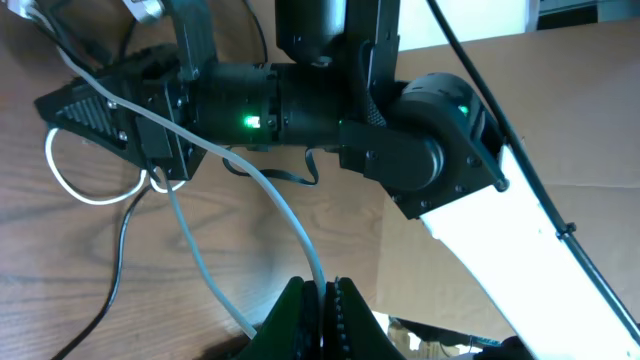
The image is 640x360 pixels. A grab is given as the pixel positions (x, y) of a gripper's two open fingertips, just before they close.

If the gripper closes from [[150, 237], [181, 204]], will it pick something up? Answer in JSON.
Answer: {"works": false, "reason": "off_balance"}

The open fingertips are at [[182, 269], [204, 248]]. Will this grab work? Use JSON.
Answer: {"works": true}

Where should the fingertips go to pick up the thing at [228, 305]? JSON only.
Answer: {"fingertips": [[189, 276], [205, 259]]}

